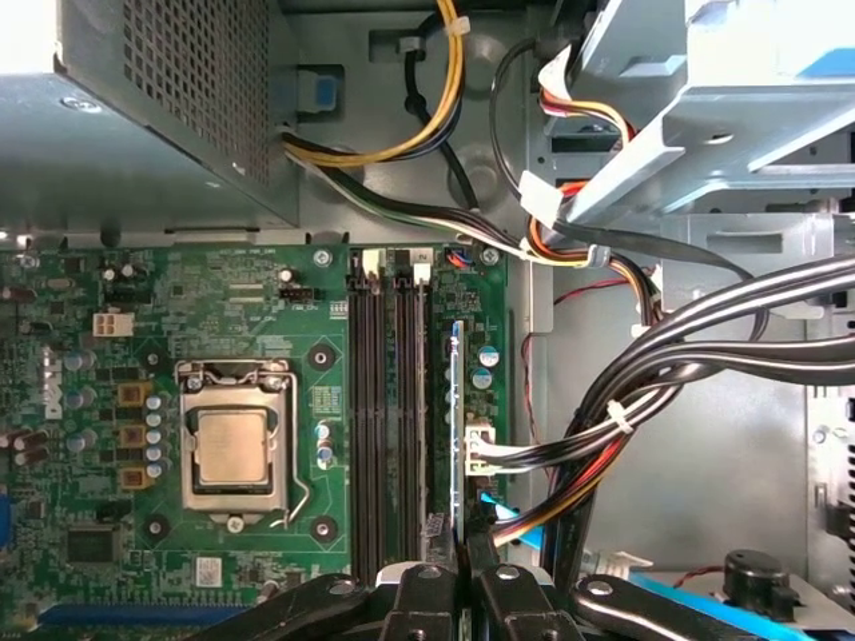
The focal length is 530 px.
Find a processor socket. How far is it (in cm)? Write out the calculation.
Pixel: (238, 403)
Opposite edges: (236, 361), (236, 514)
Size in pixels = 514 − 361 = 153 px
Real size ≈ 6.7 cm
Distance from the camera = focal length × real size ÷ size in pixels = 530 × 6.7 ÷ 153 = 23.2 cm
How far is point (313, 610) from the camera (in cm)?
9.2
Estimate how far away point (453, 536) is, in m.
0.130
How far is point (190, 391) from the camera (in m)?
0.231
